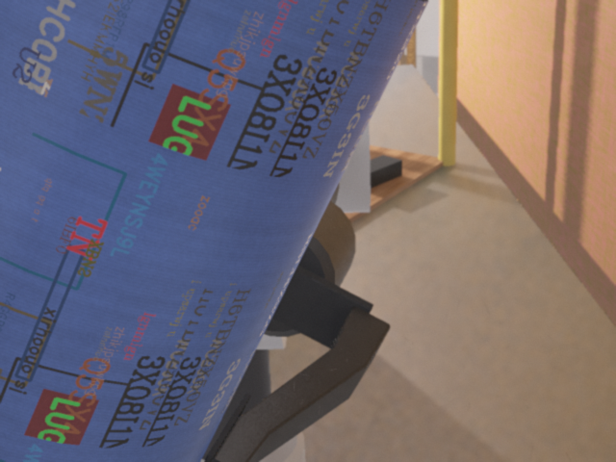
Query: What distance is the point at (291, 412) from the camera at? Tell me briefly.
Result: Its depth is about 10.1 inches.
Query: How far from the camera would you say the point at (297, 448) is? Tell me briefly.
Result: That's 23.3 inches.
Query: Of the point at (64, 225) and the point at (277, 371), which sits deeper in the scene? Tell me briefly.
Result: The point at (277, 371), it's more distant.
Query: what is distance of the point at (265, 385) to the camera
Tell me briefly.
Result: Estimated at 22.6 inches.
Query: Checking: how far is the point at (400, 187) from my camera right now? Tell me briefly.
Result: 41.7 inches or so.
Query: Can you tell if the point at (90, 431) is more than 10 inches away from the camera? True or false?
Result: False
